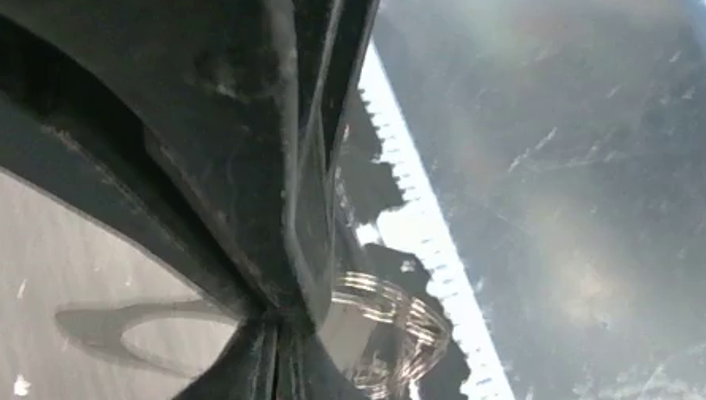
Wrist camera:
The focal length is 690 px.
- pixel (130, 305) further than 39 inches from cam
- No.
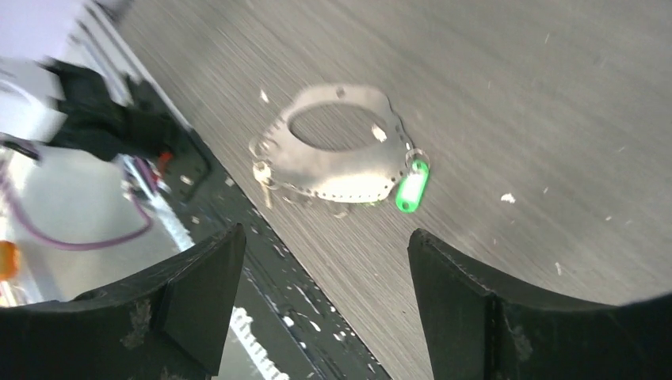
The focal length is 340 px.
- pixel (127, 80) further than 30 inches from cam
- No.
